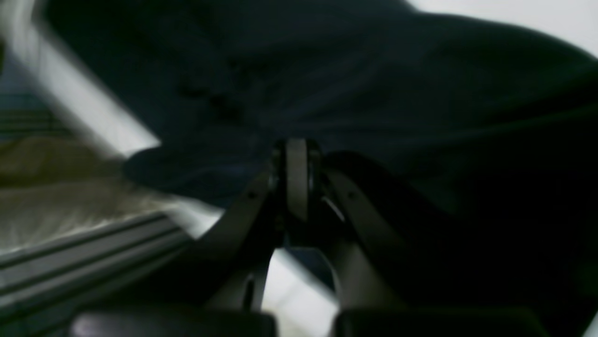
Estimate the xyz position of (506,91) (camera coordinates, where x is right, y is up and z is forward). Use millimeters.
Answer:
(104, 39, 128)

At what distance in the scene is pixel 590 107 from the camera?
11.6 centimetres

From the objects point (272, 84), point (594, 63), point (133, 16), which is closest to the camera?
point (594, 63)

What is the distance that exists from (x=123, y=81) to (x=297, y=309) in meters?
0.302

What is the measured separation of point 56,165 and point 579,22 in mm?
1059

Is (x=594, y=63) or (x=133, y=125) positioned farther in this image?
(x=133, y=125)

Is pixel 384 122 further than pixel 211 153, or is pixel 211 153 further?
pixel 211 153

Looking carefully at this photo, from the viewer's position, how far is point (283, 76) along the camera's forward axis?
0.191m

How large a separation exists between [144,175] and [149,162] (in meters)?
0.015

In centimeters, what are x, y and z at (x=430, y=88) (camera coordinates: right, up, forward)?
(7.4, 4.5, 14.5)

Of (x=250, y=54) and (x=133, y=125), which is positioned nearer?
(x=250, y=54)

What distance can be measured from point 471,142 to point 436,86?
3.6cm

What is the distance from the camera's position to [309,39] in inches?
6.98

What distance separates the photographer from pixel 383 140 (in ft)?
0.508

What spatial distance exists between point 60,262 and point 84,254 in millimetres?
18

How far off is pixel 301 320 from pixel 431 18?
0.228 m

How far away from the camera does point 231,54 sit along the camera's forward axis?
8.49 inches

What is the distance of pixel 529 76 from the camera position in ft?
0.413

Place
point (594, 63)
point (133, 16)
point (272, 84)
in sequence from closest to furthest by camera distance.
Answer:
point (594, 63) → point (272, 84) → point (133, 16)

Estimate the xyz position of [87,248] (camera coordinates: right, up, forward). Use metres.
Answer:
(-0.205, -0.076, 0.245)

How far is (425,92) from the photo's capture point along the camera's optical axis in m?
0.146

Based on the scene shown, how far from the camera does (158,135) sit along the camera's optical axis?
0.253 m

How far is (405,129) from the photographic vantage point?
150 millimetres
